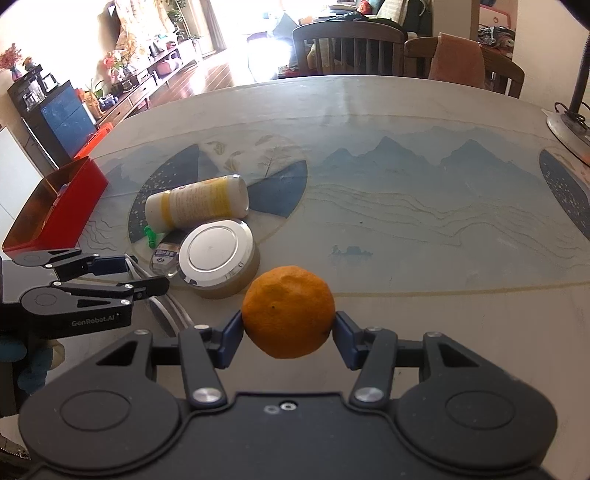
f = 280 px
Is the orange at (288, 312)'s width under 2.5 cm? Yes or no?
No
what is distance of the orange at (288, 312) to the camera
About 12.1 cm
